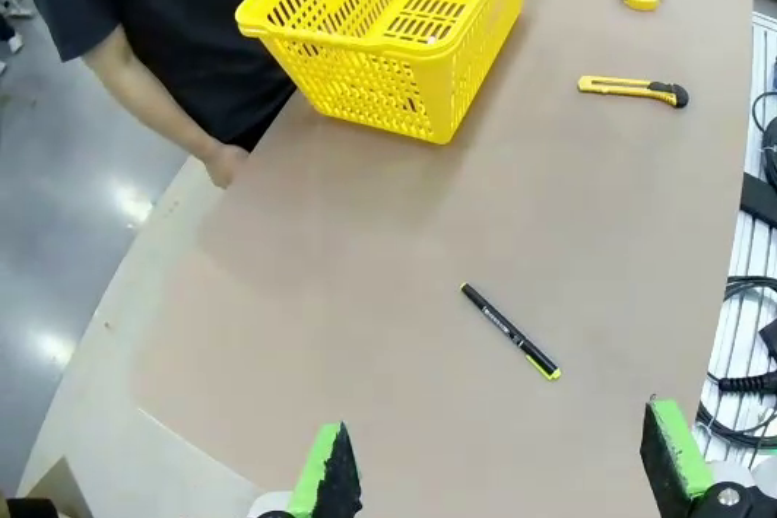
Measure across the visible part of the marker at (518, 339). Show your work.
Actual span ≈ 13.3 cm
Opposite edges: (463, 284), (557, 378)
Apparent span = √((557 − 463)² + (378 − 284)²) = 133 px
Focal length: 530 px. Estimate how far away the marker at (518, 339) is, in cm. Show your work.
Distance from the camera = focal length × actual span ÷ apparent span = 530 × 13.3 ÷ 133 = 53.0 cm
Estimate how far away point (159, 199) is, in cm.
179.1
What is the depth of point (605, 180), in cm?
58.6
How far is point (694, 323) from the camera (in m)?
0.506
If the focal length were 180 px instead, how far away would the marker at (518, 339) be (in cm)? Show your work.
Distance from the camera = focal length × actual span ÷ apparent span = 180 × 13.3 ÷ 133 = 18.0 cm
